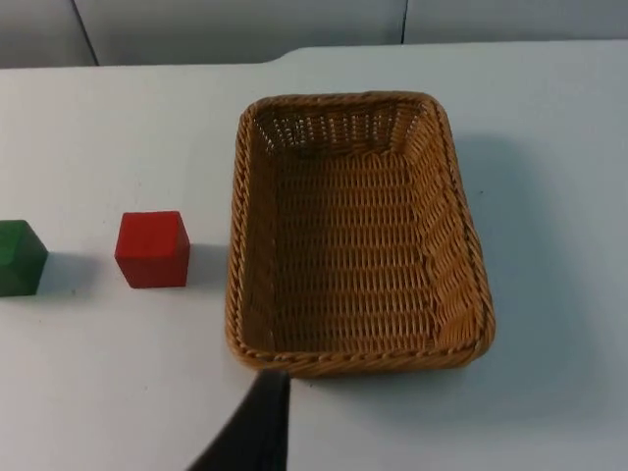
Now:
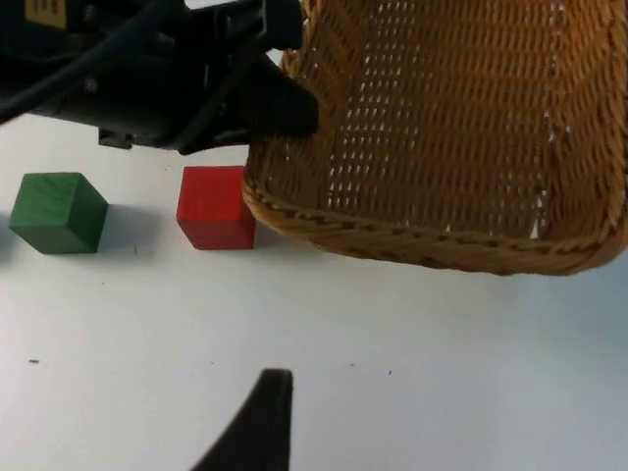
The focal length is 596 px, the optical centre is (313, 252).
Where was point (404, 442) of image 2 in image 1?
[324, 447]
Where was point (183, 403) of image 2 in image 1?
[117, 427]
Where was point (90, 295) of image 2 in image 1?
[28, 334]
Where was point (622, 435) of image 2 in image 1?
[510, 428]
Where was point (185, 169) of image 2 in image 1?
[124, 214]
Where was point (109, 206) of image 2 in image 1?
[49, 254]
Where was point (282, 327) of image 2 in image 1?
[212, 353]
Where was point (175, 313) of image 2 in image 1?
[111, 346]
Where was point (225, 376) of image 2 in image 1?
[158, 400]
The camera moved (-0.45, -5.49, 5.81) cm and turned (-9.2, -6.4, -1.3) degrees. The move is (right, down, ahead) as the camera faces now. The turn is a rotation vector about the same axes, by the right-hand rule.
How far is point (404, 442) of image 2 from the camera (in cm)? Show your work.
Same point in image 1: (324, 447)
Lens distortion: small
Without the rotation = (324, 447) rotated by (9.2, 6.4, 1.3) degrees = (386, 347)
Disparity in y = 347 − 442 = -95 px
Pixels from centre = 347 − 252 = 95 px
Depth = (focal length × move down − pixels from centre × move ahead) ÷ disparity = (596 × (-5.49) − 95 × 5.81) ÷ (-95) = (-3272.04 − 551.95) ÷ (-95) = -3823.99 ÷ (-95) = 40.3 cm
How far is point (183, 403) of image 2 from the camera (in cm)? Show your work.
Same point in image 1: (117, 427)
Lens distortion: small
Without the rotation = (117, 427) rotated by (9.2, 6.4, 1.3) degrees = (191, 320)
Disparity in y = 320 − 403 = -83 px
Pixels from centre = 320 − 252 = 68 px
Depth = (focal length × move down − pixels from centre × move ahead) ÷ disparity = (596 × (-5.49) − 68 × 5.81) ÷ (-83) = (-3272.04 − 395.08) ÷ (-83) = -3667.12 ÷ (-83) = 44.2 cm
